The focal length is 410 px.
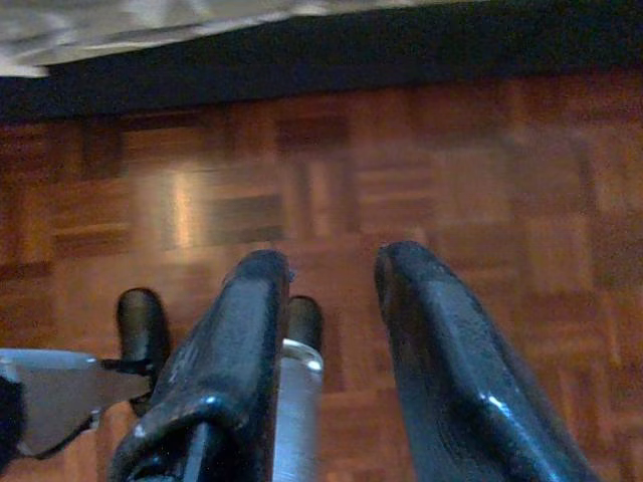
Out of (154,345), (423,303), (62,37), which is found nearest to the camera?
(423,303)

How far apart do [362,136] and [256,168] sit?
0.188 m

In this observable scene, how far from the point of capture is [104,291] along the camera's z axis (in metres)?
0.660

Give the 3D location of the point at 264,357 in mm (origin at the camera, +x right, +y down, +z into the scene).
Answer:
(-8, 18, 60)

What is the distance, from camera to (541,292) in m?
0.683

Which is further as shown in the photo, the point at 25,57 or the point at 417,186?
the point at 417,186

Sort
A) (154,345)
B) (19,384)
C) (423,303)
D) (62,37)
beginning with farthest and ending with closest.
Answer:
(154,345) → (62,37) → (19,384) → (423,303)

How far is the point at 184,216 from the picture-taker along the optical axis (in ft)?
2.207

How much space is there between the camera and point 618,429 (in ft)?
2.213

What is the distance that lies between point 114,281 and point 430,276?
688 millimetres

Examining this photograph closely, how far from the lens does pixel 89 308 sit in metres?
0.659

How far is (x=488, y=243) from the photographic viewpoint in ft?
2.250

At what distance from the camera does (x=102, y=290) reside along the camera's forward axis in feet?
2.165

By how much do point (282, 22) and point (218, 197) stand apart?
296 millimetres

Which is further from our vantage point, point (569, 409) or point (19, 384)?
point (569, 409)

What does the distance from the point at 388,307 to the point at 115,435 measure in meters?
0.716

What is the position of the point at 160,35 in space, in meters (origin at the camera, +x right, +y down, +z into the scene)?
(-0.187, -0.239, 0.479)

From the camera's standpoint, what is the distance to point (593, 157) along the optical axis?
69.6cm

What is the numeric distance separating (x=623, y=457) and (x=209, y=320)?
88.4cm

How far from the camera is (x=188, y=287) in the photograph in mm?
668

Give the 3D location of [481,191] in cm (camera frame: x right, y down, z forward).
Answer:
(28.3, -7.8, 68.9)

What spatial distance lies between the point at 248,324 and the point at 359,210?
24.69 inches
